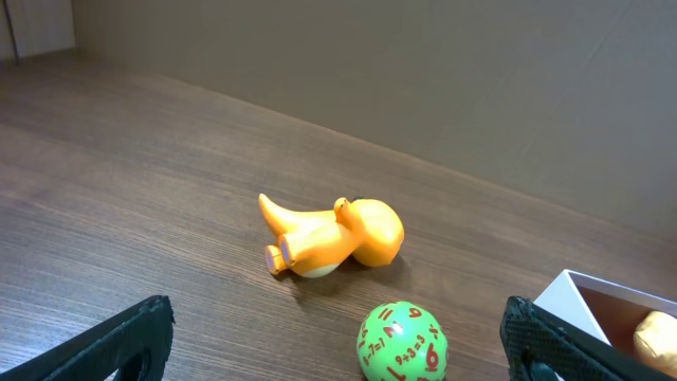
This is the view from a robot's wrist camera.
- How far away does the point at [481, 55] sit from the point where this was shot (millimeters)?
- The camera is 529 millimeters from the point at [481, 55].
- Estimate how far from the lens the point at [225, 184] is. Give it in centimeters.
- Approximately 41.1 centimeters.
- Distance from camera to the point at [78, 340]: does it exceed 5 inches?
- no
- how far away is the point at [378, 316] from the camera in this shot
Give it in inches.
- It's about 9.7 inches away.
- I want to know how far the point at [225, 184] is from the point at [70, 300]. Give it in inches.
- Just about 7.7 inches.
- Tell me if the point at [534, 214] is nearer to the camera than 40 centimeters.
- no
